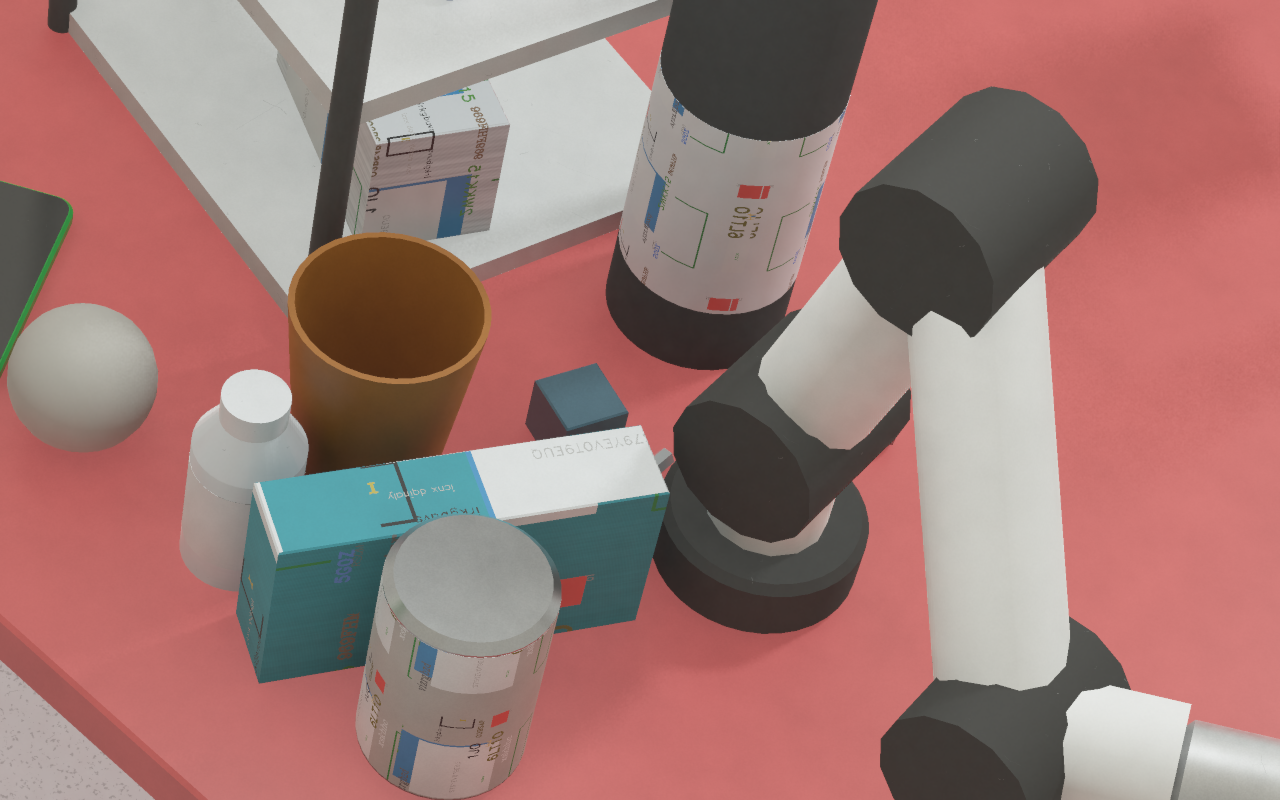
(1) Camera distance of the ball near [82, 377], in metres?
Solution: ~1.57m
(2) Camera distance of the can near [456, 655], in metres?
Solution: ~1.44m
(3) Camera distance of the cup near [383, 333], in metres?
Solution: ~1.61m
